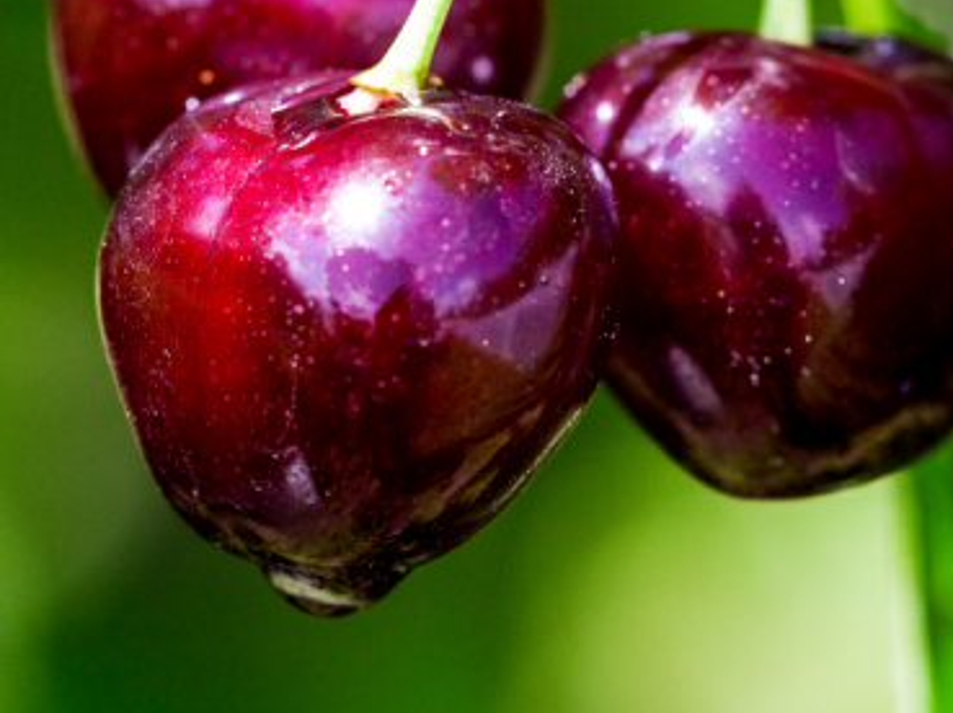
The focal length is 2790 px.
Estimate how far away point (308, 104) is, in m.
0.126
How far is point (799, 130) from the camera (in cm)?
13.4
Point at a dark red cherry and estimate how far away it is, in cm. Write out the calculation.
Location: (352, 324)
Edges: (176, 505), (553, 122)
Size in the image = sqrt((553 - 176)^2 + (505 - 122)^2) = 537 px
Physical size ≈ 2.3 cm
Depth = focal length * physical size / size in the image = 2790 * 2.3 / 537 = 11.9 cm
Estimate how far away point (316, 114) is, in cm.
12.5
